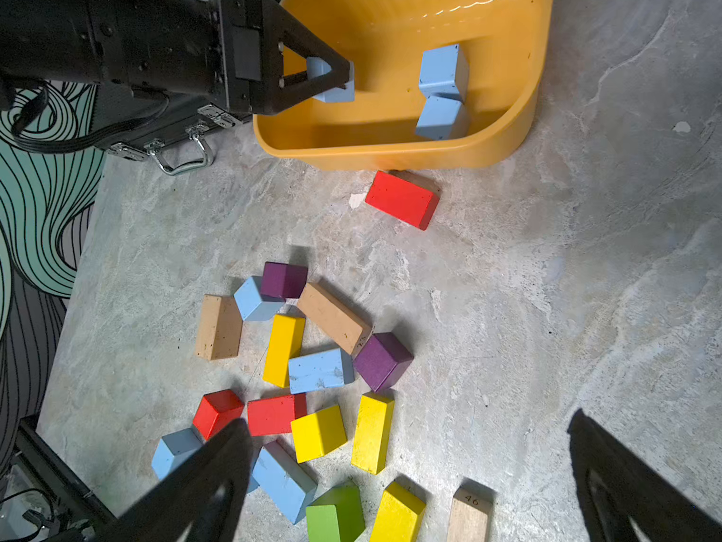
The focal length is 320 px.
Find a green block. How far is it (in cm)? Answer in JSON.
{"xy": [335, 523], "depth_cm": 23.5}
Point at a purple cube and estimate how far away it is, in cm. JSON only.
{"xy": [383, 360], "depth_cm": 23.8}
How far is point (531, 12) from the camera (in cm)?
25.8
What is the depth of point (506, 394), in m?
0.23
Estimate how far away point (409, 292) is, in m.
0.27
